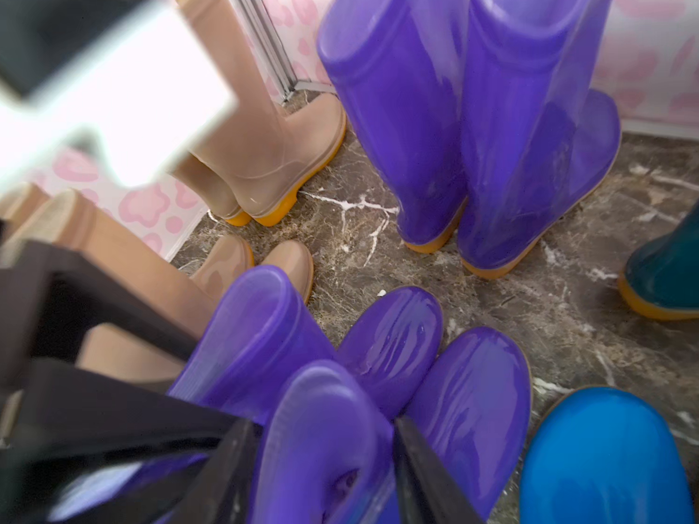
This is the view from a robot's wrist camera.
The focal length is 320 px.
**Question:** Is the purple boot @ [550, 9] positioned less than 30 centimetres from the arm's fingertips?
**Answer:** yes

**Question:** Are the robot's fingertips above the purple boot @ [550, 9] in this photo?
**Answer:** no

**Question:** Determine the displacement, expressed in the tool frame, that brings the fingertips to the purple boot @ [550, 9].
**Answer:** right: 9.0 centimetres, up: 11.3 centimetres, forward: 8.9 centimetres

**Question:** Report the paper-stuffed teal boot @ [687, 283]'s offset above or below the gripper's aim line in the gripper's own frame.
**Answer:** down: 3.2 centimetres

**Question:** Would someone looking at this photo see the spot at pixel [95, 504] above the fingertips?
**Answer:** no

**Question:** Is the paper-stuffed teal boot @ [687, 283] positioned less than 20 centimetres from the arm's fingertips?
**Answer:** no

